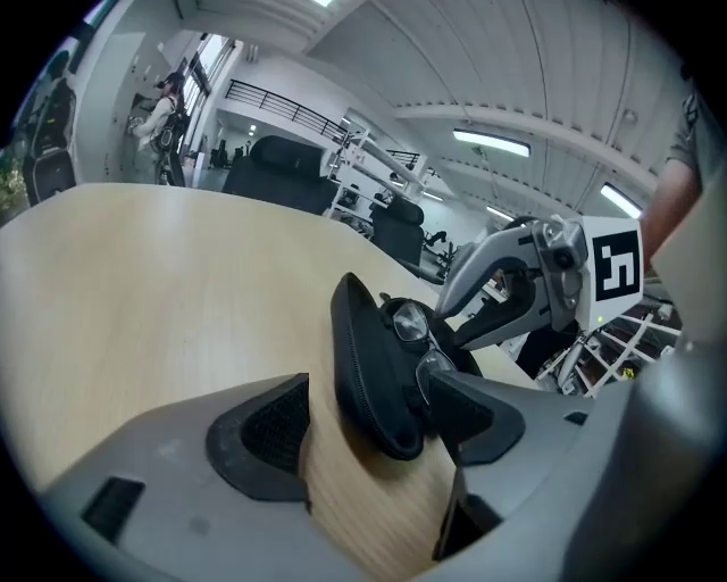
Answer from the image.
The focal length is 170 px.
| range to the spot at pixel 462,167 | 3.2 m |
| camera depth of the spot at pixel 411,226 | 1.2 m |
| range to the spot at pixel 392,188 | 3.0 m |
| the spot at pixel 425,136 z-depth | 2.8 m |
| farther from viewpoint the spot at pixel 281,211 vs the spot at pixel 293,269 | the spot at pixel 281,211 |
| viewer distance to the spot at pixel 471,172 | 3.1 m |
